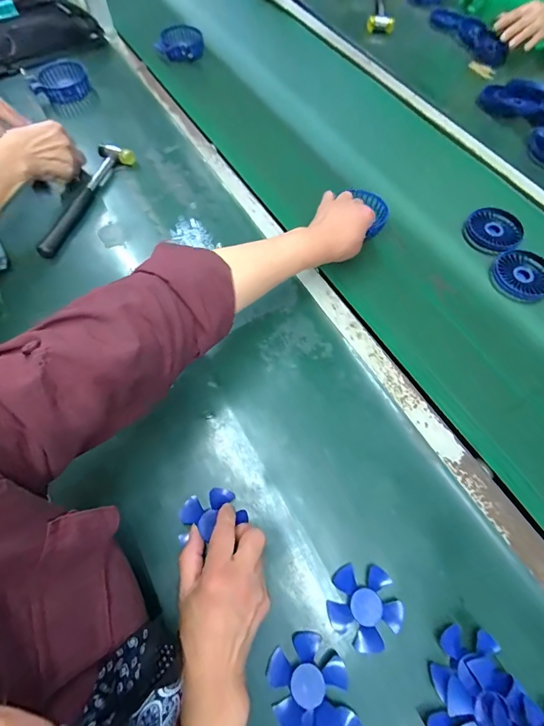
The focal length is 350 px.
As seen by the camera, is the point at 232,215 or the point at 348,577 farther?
the point at 232,215

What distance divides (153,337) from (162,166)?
472 mm

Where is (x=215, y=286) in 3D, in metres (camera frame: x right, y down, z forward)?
(-0.055, -0.073, 0.341)

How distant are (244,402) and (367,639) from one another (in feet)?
0.894

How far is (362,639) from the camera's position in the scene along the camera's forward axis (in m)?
0.347

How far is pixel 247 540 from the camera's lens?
342mm

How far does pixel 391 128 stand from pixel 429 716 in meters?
0.848

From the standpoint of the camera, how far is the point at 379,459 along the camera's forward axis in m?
0.410

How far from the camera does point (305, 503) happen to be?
0.396m

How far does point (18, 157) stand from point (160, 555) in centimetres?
56.1

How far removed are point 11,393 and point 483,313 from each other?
58.4 cm

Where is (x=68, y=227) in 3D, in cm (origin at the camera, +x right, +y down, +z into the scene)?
(-31.4, -20.8, 54.8)

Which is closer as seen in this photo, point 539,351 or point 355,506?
point 355,506

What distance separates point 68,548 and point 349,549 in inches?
10.79

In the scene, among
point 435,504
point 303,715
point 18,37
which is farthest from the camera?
point 18,37

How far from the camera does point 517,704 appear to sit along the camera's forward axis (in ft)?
1.022

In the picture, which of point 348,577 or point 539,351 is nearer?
point 348,577

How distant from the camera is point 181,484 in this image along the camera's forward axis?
402mm

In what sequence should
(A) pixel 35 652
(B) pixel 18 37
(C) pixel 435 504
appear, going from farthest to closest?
(B) pixel 18 37
(C) pixel 435 504
(A) pixel 35 652

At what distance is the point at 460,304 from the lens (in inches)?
21.62

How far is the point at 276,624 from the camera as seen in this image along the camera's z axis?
0.353m

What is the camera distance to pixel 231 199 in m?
0.572

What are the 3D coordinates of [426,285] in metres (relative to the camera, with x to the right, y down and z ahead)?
(0.243, -0.123, 0.560)
